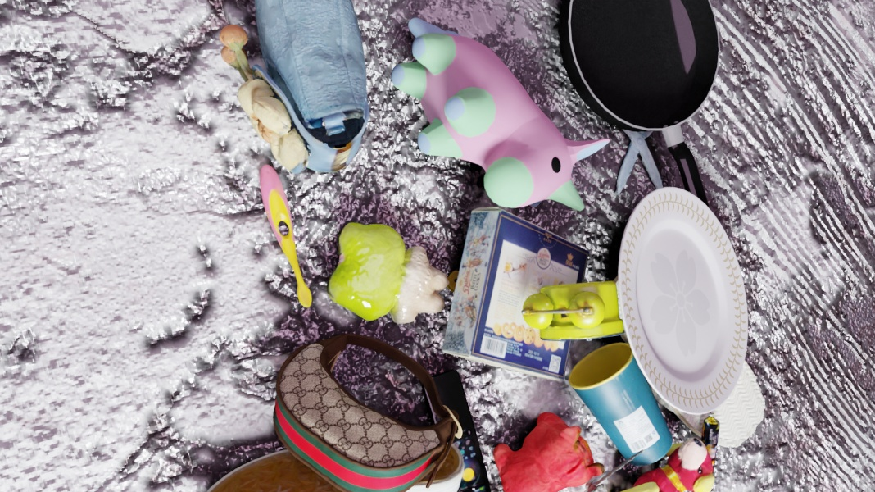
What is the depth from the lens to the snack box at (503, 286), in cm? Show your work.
Opposite edges: (531, 222), (499, 367)
True size parallel to the image plane: about 14.9 cm
Apparent size = sqrt((531 - 499)^2 + (367 - 222)^2) = 148 px
Focal length: about 750 px
Depth = focal length * true size / apparent size = 750 * 14.9 / 148 = 75.5 cm
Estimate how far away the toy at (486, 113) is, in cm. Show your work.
Opposite edges: (393, 69), (584, 207)
True size parallel to the image plane: about 23.3 cm
Apparent size = sqrt((584 - 393)^2 + (207 - 69)^2) = 236 px
Depth = focal length * true size / apparent size = 750 * 23.3 / 236 = 74.0 cm
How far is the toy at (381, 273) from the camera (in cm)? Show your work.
Opposite edges: (329, 281), (448, 281)
True size parallel to the image plane: about 11.5 cm
Apparent size = 448 - 329 = 119 px
Depth = focal length * true size / apparent size = 750 * 11.5 / 119 = 72.5 cm
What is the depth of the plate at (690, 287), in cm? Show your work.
Opposite edges: (657, 188), (708, 413)
True size parallel to the image plane: about 24.6 cm
Apparent size = sqrt((708 - 657)^2 + (413 - 188)^2) = 231 px
Depth = focal length * true size / apparent size = 750 * 24.6 / 231 = 79.9 cm
